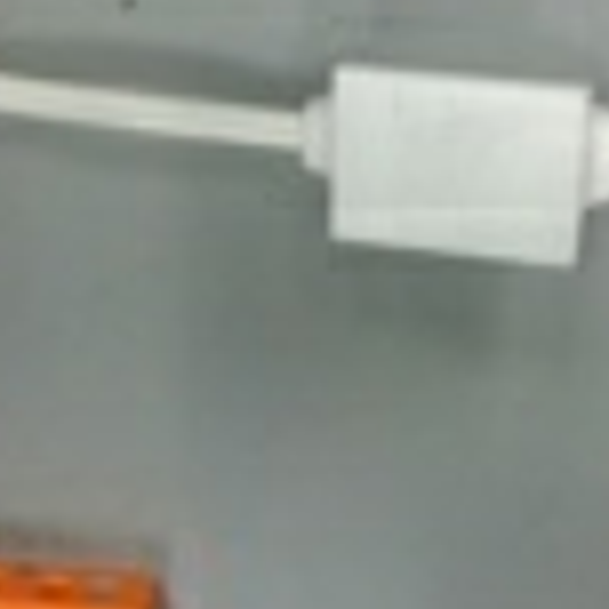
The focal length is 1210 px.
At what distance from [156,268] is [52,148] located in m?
0.03

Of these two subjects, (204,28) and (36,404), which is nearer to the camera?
(204,28)

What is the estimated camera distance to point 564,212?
0.21 meters

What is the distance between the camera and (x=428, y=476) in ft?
0.83

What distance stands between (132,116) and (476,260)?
71 millimetres

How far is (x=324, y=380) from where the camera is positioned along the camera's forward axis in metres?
0.25

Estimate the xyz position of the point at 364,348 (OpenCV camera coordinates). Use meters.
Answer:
(0.012, 0.009, 0.248)

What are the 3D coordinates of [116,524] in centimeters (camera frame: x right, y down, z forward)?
(-4.1, 4.9, 26.8)

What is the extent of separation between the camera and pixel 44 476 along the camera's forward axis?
267 millimetres

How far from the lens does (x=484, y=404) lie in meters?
0.25

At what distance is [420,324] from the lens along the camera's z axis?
0.805 ft

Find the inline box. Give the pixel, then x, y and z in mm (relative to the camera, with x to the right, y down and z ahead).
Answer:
[452, 164], at (25, -24, 208)

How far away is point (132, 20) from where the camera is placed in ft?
0.76

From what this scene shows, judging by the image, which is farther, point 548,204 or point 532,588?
point 532,588

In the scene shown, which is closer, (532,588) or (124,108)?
(124,108)

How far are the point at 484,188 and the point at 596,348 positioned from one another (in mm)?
52

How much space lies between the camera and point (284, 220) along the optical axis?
24.3 cm
